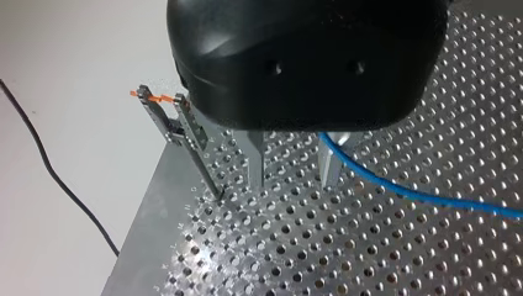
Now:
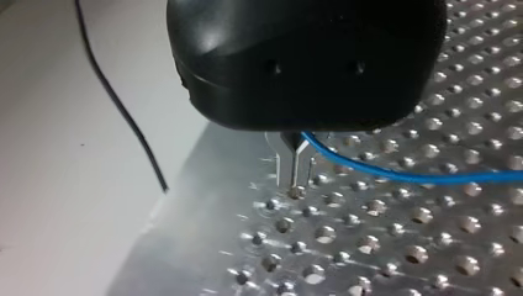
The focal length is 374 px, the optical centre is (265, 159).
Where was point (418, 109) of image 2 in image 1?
[261, 212]
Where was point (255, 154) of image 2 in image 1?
[165, 241]
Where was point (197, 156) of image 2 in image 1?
[130, 241]
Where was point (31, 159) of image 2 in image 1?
[18, 234]
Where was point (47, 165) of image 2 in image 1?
[31, 239]
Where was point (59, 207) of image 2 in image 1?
[45, 273]
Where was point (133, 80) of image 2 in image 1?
[83, 167]
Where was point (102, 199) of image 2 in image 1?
[72, 267]
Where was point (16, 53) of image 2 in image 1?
out of view
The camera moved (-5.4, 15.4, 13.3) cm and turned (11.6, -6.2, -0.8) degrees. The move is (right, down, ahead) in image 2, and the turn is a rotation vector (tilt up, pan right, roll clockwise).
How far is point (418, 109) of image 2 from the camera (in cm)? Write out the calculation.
Same point in image 1: (261, 212)
Lens distortion: small
Corrected for the turn = (261, 212) rotated by (-11.6, 6.2, 0.8) degrees = (301, 293)
Disparity in y = 293 - 109 = 184 px
Pixels from centre = 293 - 159 = 134 px
Depth = (focal length · move down - pixels from centre · move ahead) / disparity = (374 · 15.4 - 134 · 13.3) / 184 = (5759.6 - 1782.2) / 184 = 3977.4 / 184 = 21.6 cm
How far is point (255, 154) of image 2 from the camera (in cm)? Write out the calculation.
Same point in image 1: (165, 241)
Lens distortion: small
Corrected for the turn = (165, 241) rotated by (-11.6, 6.2, 0.8) degrees = (201, 321)
Disparity in y = 321 - 154 = 167 px
Pixels from centre = 321 - 159 = 162 px
Depth = (focal length · move down - pixels from centre · move ahead) / disparity = (374 · 15.4 - 162 · 13.3) / 167 = (5759.6 - 2154.6) / 167 = 3605 / 167 = 21.6 cm
